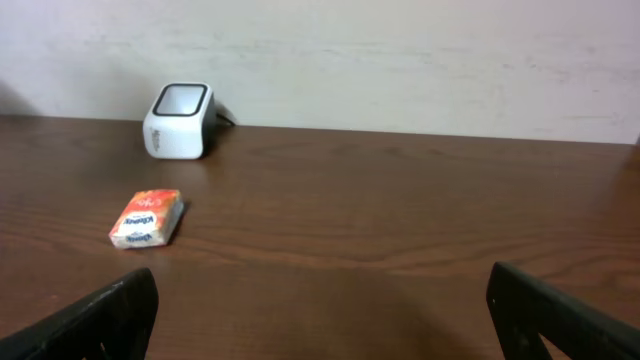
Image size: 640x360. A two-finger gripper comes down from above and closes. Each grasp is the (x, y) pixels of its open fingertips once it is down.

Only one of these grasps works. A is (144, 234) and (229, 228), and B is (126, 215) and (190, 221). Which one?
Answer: B

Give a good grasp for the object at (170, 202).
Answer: [[101, 237], [186, 238]]

